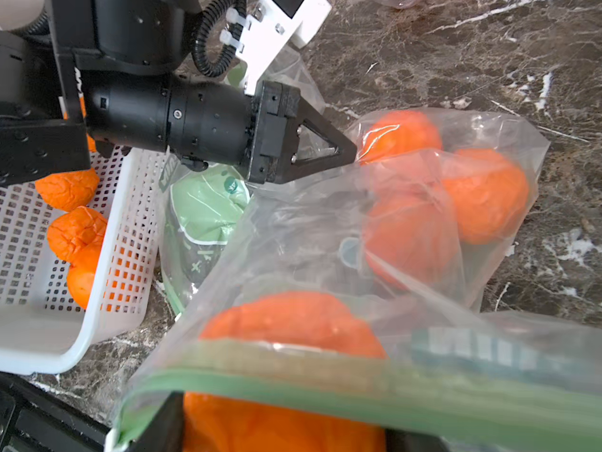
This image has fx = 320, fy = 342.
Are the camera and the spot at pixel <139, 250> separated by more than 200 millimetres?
yes
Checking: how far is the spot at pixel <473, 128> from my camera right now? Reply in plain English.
The photo places the spot at pixel <473, 128> at a depth of 322 millimetres.
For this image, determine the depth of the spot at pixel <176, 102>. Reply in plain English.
The estimated depth of the spot at pixel <176, 102> from the camera is 209 millimetres.
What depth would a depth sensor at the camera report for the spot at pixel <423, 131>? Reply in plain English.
From the viewpoint of this photo, the spot at pixel <423, 131> is 281 millimetres away.
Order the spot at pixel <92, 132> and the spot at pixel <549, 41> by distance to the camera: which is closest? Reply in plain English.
Between the spot at pixel <549, 41> and the spot at pixel <92, 132>, the nearer to the camera turns out to be the spot at pixel <92, 132>.
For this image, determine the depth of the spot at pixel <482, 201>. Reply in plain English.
The estimated depth of the spot at pixel <482, 201> from the camera is 248 millimetres.
